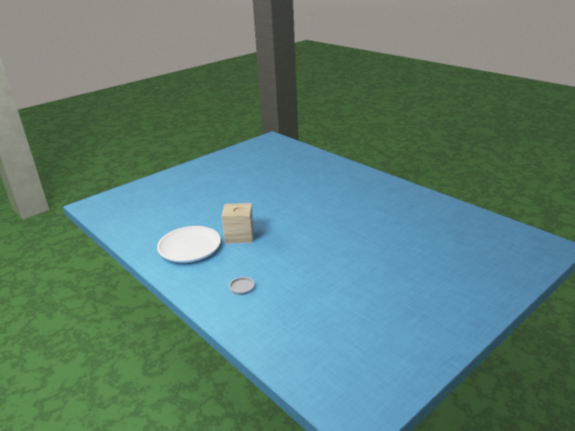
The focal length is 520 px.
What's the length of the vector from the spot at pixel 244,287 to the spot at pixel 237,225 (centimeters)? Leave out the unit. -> 18.1
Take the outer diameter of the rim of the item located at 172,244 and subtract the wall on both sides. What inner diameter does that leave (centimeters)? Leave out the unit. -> 13.7
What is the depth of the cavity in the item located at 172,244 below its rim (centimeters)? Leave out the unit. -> 1.4
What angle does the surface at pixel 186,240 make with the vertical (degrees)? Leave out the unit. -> 89
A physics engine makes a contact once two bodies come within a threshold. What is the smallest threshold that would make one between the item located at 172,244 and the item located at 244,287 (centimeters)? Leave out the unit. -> 10.5
